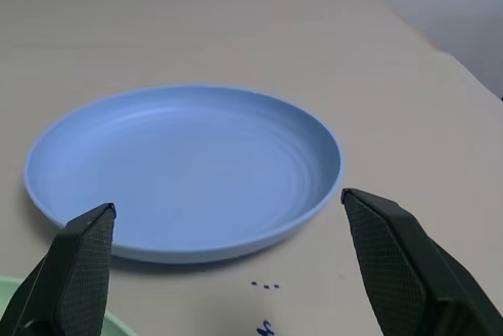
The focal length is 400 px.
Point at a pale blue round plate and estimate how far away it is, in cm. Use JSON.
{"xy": [183, 170], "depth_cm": 26.4}
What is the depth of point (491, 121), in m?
0.334
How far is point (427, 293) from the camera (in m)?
0.076
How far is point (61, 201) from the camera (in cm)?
23.4
